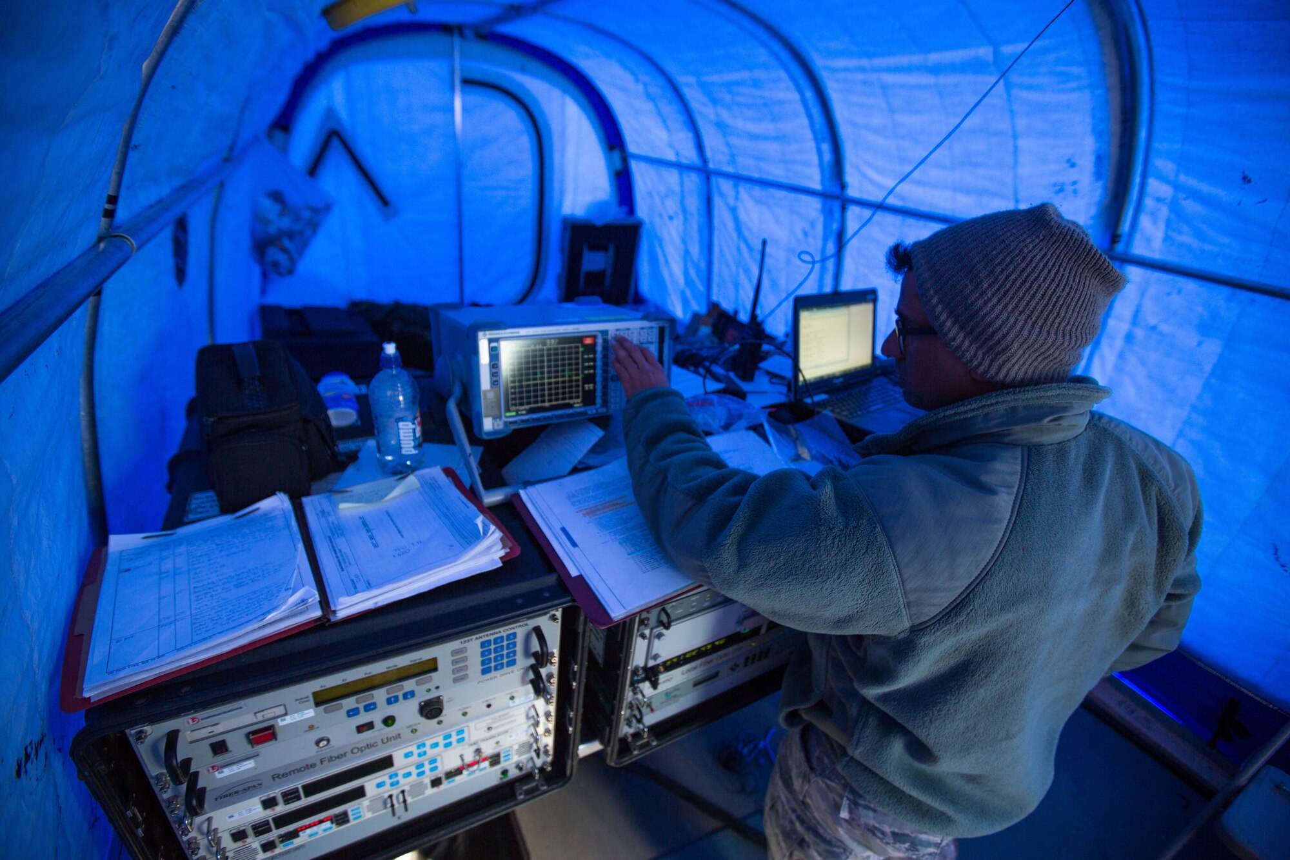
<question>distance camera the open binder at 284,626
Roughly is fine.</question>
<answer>70 centimeters</answer>
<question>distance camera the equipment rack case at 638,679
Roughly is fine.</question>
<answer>97 centimeters</answer>
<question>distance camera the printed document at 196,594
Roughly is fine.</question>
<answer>72 centimeters</answer>
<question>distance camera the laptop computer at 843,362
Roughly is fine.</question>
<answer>166 centimeters</answer>
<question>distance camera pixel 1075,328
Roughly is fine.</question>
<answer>66 centimeters</answer>
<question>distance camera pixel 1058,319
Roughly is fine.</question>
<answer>65 centimeters</answer>
